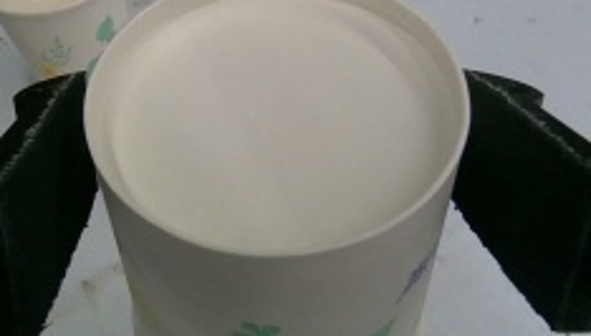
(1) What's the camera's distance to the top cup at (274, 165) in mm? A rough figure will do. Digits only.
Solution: 84
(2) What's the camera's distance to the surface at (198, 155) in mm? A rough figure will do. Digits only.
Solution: 84
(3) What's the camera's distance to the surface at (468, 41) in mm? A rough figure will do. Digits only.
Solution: 339
